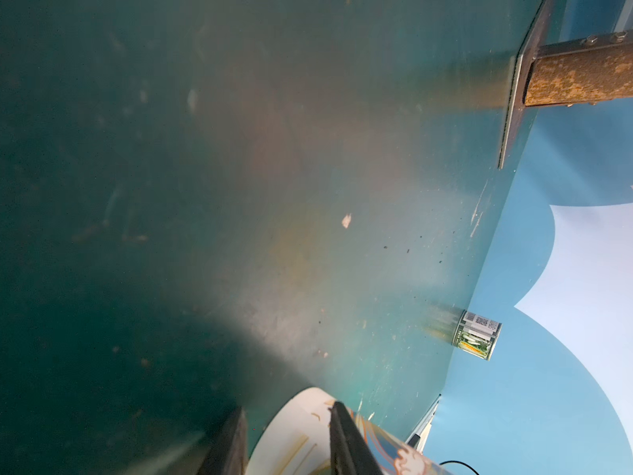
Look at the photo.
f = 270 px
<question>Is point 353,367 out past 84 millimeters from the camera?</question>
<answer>Yes.</answer>
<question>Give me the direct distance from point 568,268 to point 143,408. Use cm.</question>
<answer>64.2 centimeters.</answer>
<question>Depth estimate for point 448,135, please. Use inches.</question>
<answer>6.8 inches.</answer>
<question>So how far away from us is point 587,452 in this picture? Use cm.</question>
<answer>47.9 centimeters.</answer>
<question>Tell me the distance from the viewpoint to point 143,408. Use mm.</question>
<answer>56 millimeters.</answer>
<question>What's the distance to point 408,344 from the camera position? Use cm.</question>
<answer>25.1 centimeters.</answer>
